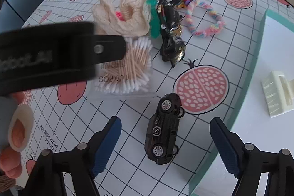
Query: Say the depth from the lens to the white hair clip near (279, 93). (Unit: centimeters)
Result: about 11.5 centimeters
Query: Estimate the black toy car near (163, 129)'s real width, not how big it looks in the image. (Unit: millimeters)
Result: about 31 millimeters
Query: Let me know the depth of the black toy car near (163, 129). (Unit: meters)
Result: about 0.125 meters
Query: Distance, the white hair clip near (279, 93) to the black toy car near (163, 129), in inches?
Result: about 5.2 inches
